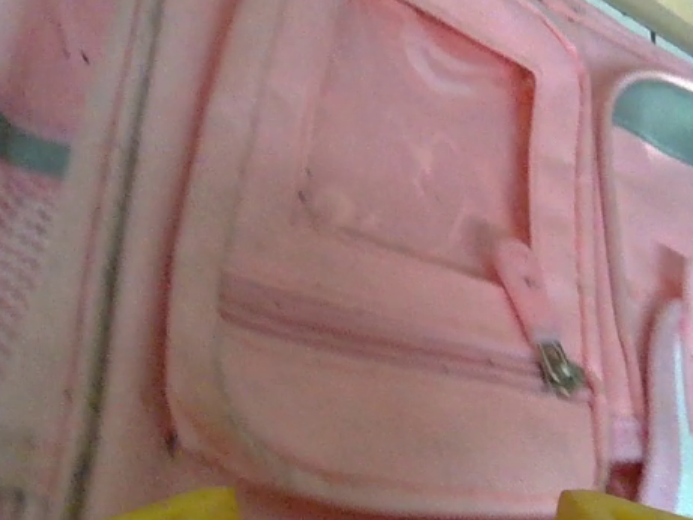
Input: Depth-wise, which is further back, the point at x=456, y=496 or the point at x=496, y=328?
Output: The point at x=496, y=328.
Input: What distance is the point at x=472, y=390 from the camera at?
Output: 13.3 centimeters.
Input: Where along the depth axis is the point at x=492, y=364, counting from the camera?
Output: 13.7 centimeters.
